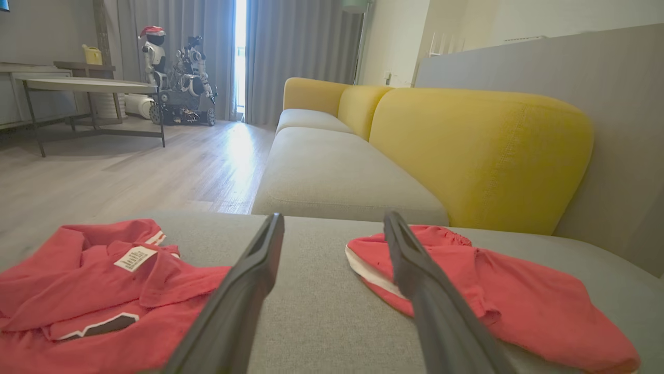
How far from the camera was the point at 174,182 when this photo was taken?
4.701 feet

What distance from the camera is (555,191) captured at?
689mm

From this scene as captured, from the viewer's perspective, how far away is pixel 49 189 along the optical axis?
45.53 inches

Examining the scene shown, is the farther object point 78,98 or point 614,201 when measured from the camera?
point 78,98

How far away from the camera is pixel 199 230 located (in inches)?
16.04

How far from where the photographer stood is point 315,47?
11.064 ft

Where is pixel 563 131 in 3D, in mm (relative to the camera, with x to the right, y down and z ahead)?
(587, -171, 623)

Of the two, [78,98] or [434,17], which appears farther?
[78,98]

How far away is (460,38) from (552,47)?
108.3 cm

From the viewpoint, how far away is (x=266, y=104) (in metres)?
3.545

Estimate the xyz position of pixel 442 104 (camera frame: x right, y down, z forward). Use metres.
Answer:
(0.405, -0.348, 0.928)

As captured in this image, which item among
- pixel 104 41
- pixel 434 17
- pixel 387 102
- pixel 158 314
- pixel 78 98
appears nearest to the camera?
pixel 158 314

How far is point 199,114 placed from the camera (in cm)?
297.0

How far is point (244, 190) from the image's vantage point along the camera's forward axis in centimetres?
149.2

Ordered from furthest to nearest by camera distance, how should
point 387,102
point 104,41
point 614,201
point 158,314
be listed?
point 104,41, point 387,102, point 614,201, point 158,314

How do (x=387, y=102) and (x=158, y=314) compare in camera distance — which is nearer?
(x=158, y=314)

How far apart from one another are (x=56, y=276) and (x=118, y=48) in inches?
158.49

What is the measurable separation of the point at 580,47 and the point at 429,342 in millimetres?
1121

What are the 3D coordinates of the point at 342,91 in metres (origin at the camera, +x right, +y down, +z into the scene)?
(0.105, -1.164, 2.747)

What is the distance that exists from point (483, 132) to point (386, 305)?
61.9 cm

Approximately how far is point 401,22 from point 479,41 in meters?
0.784

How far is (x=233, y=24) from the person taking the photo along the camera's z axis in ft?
10.216

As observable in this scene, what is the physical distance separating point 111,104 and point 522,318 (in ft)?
11.387
